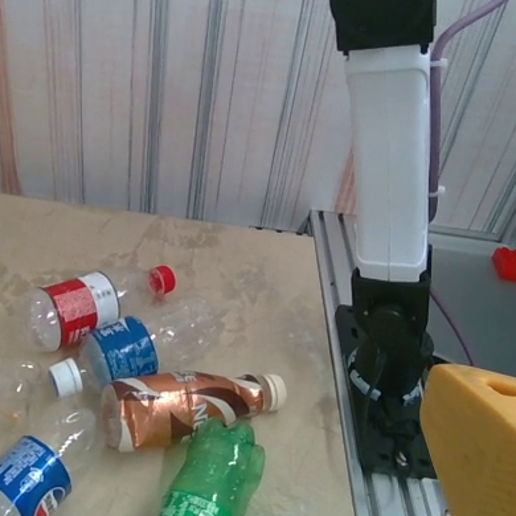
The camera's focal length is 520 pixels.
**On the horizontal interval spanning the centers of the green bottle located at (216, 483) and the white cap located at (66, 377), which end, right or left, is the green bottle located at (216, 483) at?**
right

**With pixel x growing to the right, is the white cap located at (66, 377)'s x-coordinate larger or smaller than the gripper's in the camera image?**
smaller

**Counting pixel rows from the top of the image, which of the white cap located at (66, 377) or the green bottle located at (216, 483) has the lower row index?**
the white cap

